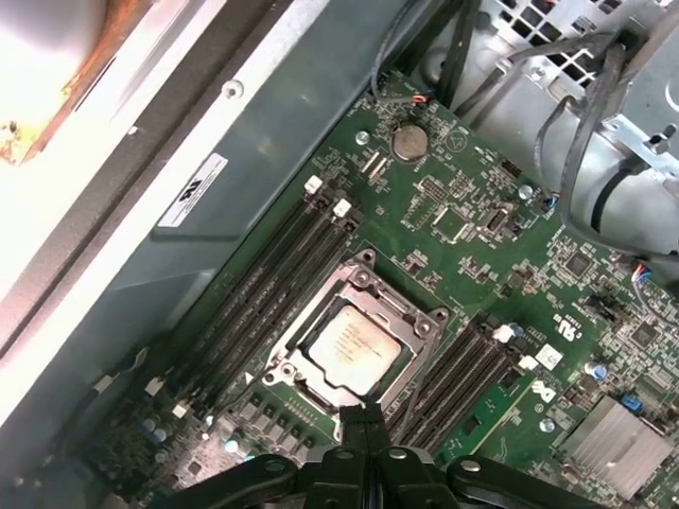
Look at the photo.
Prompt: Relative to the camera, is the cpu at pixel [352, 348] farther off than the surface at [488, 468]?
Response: Yes.

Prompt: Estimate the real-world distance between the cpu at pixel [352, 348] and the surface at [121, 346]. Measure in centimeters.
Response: Around 12.1 centimeters.

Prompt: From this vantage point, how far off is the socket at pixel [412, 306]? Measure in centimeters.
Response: Around 24.5 centimeters.

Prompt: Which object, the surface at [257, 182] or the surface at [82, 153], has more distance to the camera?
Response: The surface at [82, 153].

